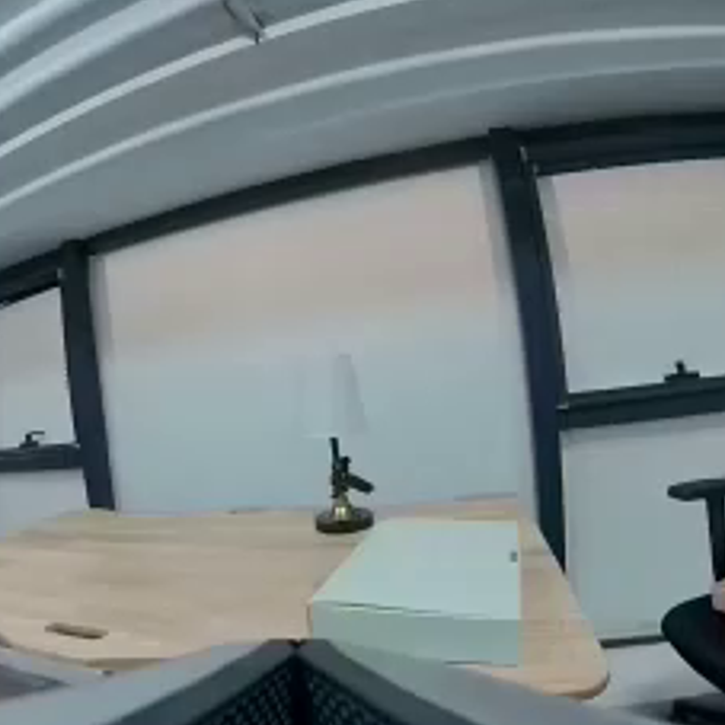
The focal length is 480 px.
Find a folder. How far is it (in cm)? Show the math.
Location: (426, 586)
Edges: (317, 592), (518, 592)
Apparent size = 518 - 317 = 201 px
Physical size ≈ 23.0 cm
Distance = focal length * physical size / apparent size = 480 * 23.0 / 201 = 54.9 cm
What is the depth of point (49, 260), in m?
1.821
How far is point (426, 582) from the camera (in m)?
0.543
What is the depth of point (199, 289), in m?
1.672
